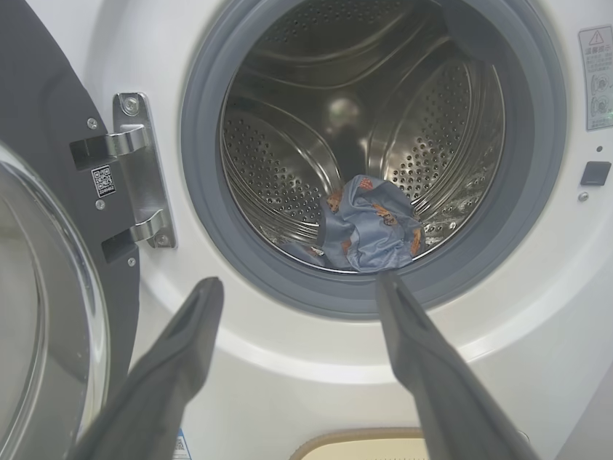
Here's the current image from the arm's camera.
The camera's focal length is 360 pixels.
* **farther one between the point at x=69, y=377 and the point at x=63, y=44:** the point at x=63, y=44
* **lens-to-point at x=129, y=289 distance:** 11.7in
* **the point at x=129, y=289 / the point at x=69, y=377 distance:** 4.4in
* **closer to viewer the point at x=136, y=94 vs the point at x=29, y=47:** the point at x=29, y=47
